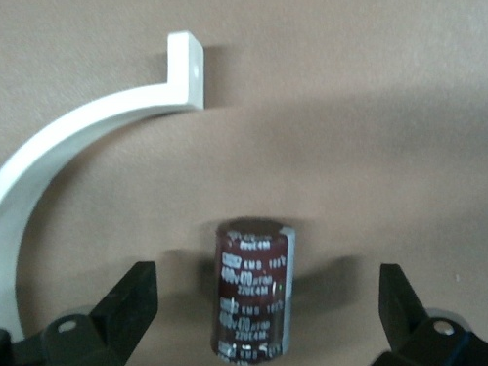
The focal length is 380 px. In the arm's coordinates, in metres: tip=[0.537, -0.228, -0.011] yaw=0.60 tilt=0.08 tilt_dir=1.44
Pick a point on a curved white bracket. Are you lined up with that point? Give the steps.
Curved white bracket: at (44, 157)
Where the gripper would land: (267, 284)
Error right in the image ≈ -0.077 m
Error up in the image ≈ 0.060 m
Image right, in the arm's axes = (cos(yaw), sin(yaw)) = (cos(0.60), sin(0.60)) = (0.825, 0.565)
Image up, in the arm's axes = (-sin(yaw), cos(yaw)) = (-0.565, 0.825)
Move = error right × image right + error up × image up = -0.077 × (0.825, 0.565) + 0.060 × (-0.565, 0.825) = (-0.097, 0.006) m
New position = tip + move = (0.537, -0.228) + (-0.097, 0.006) = (0.440, -0.222) m
Distance to move = √((-0.097)² + 0.006²) = 0.097 m
Lined up (within 0.02 m)? 0.097 ≥ 0.02, so no
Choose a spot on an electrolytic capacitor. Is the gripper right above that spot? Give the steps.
Electrolytic capacitor: at (253, 286)
Where the gripper would land: (267, 284)
Error right in the image ≈ -0.004 m
Error up in the image ≈ 0.014 m
Image right, in the arm's axes = (cos(yaw), sin(yaw)) = (cos(0.60), sin(0.60)) = (0.825, 0.565)
Image up, in the arm's axes = (-sin(yaw), cos(yaw)) = (-0.565, 0.825)
Move = error right × image right + error up × image up = -0.004 × (0.825, 0.565) + 0.014 × (-0.565, 0.825) = (-0.011, 0.009) m
New position = tip + move = (0.537, -0.228) + (-0.011, 0.009) = (0.526, -0.219) m
Distance to move = √((-0.011)² + 0.009²) = 0.014 m
Lined up (within 0.02 m)? 0.014 < 0.02, so yes
